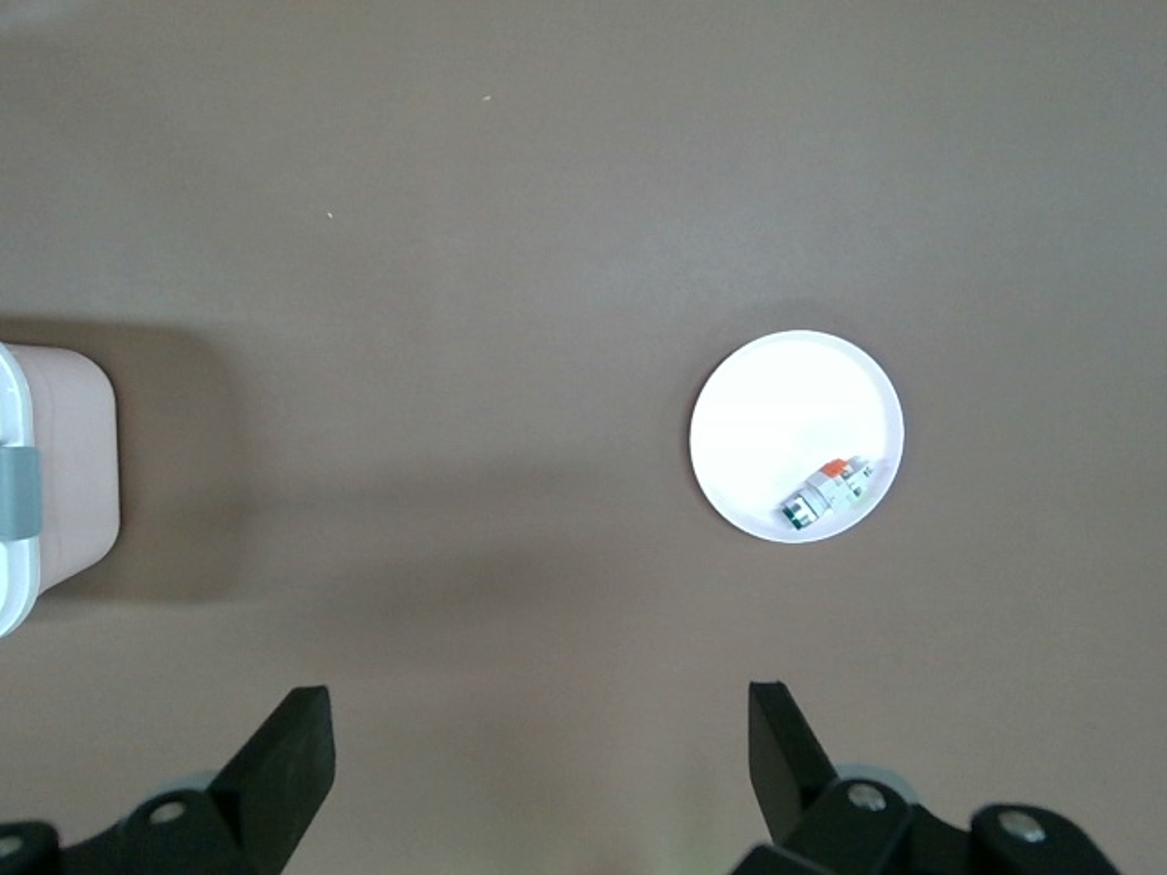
How wide is the white plate, so I know how far to open the claw? Roughly is fine. Answer in a sentence.
In reality, the white plate is 186 mm wide.
what is distance of the white plate to the camera
Roughly is fine. Answer in a sentence.
The camera sees the white plate at a depth of 619 mm.
depth of the box
Roughly is fine. Answer in a sentence.
In camera coordinates, the box has a depth of 510 mm.
Please give distance of the box @ (46,482) from the white plate @ (766,438). Roughly is fine. Answer in a sentence.
The Euclidean distance from the box to the white plate measures 563 mm.
